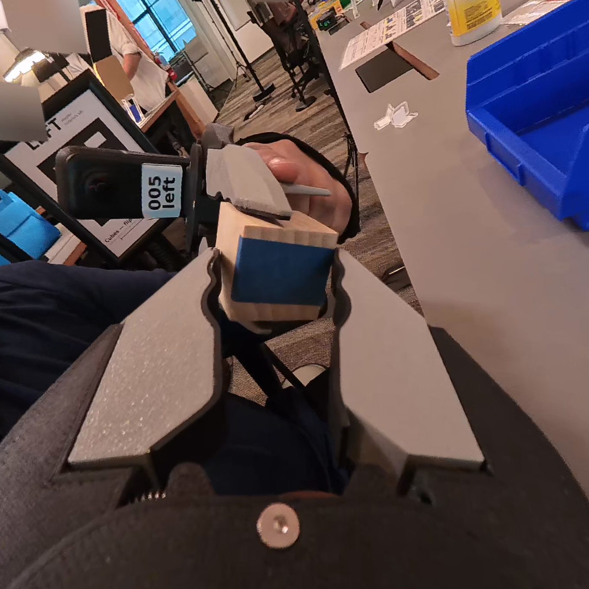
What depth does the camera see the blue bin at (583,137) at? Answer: Approx. 228 millimetres
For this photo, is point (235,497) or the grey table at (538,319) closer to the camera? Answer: Point (235,497)
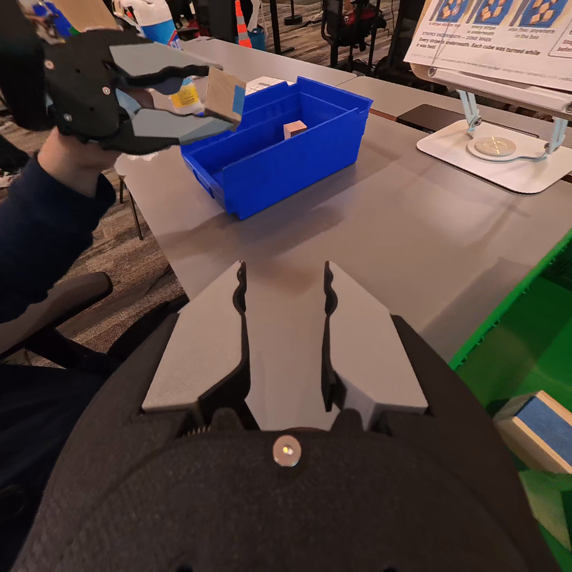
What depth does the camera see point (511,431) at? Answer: Approx. 189 millimetres
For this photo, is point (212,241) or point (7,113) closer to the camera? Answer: Point (212,241)
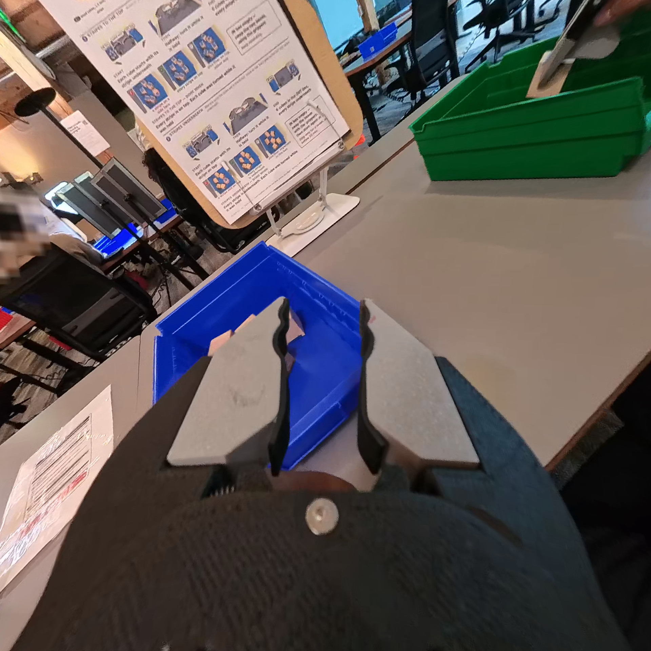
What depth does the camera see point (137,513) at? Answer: Approx. 53 millimetres
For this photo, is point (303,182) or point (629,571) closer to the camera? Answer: Point (629,571)
